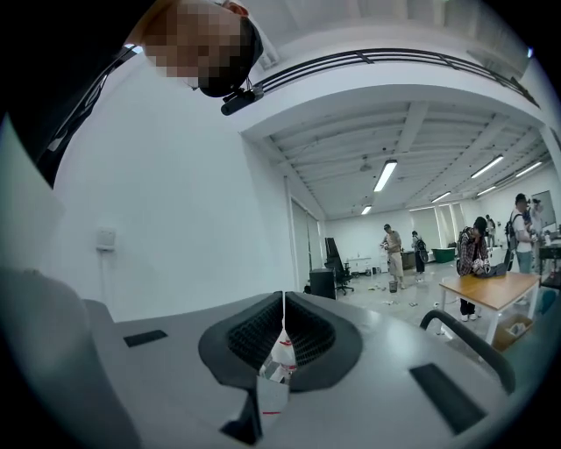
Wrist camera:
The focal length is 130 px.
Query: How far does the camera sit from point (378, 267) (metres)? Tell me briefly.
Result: It's 4.39 m away.
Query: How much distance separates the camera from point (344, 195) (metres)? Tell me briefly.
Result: 3.60 m.
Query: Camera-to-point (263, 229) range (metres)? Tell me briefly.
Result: 1.37 m from the camera.
